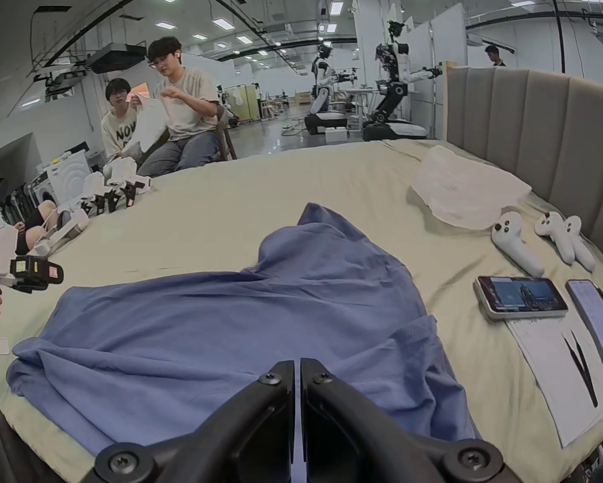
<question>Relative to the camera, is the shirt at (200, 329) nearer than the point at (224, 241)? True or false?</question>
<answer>True.</answer>
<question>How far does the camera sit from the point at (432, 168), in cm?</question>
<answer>It's 45.1 cm away.</answer>
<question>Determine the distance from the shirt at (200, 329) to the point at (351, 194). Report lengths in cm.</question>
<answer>Just about 41.7 cm.</answer>
